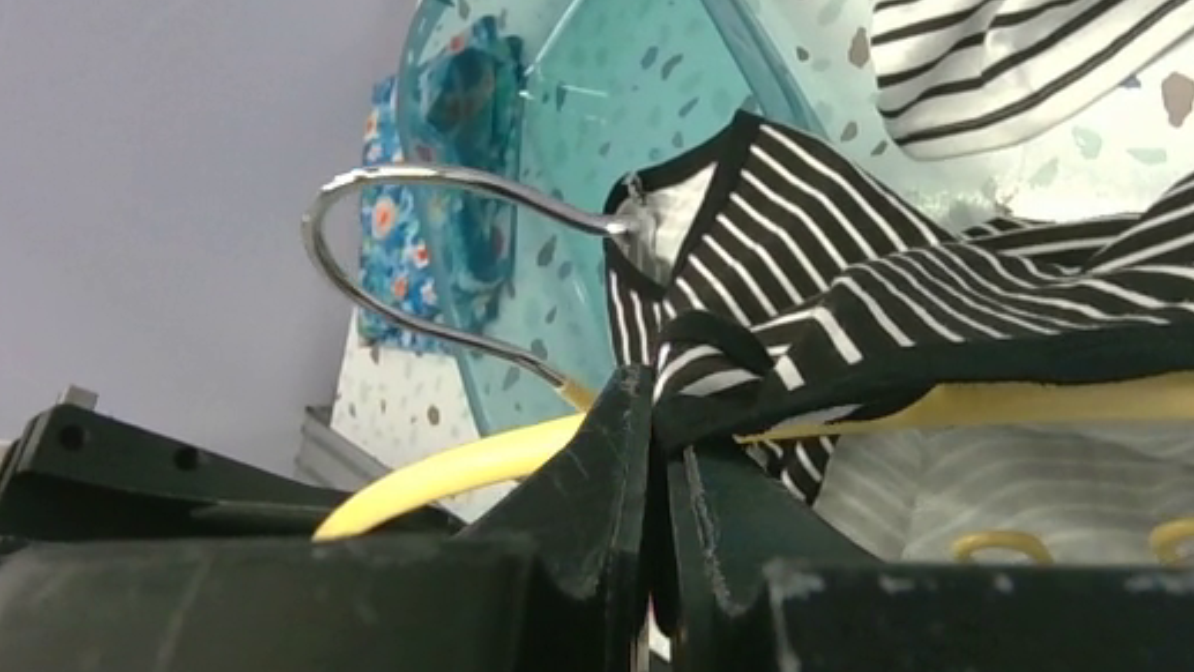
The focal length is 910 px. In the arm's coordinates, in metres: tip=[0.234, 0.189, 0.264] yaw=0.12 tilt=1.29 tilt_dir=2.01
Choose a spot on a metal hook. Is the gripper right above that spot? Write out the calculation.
Metal hook: at (620, 229)
Where the gripper would land: (1146, 451)
Error right in the picture ≈ -0.171 m
Error up in the picture ≈ 0.098 m
Picture right, in the arm's axes = (cos(yaw), sin(yaw)) = (cos(0.12), sin(0.12)) = (0.993, 0.120)
Picture up, in the arm's axes = (-sin(yaw), cos(yaw)) = (-0.120, 0.993)
Move = error right × picture right + error up × picture up = -0.171 × (0.993, 0.120) + 0.098 × (-0.120, 0.993) = (-0.182, 0.077) m
New position = tip + move = (0.234, 0.189) + (-0.182, 0.077) = (0.052, 0.266) m
Distance to move = √((-0.182)² + 0.077²) = 0.198 m
Lined up (within 0.02 m)? 0.198 ≥ 0.02, so no
